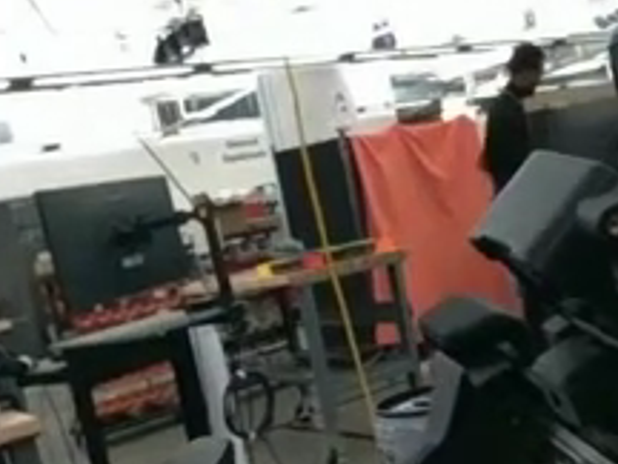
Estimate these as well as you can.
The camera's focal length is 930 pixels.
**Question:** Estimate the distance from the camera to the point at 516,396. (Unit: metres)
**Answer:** 0.29

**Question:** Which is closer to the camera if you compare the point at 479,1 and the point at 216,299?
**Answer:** point at 216,299

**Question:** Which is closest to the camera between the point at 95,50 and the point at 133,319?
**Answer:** point at 133,319

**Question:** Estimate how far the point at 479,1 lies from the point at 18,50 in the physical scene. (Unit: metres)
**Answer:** 2.40

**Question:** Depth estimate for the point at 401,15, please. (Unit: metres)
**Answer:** 5.11

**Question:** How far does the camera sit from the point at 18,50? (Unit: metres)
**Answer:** 4.81

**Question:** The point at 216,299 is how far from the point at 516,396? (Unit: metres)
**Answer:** 3.30

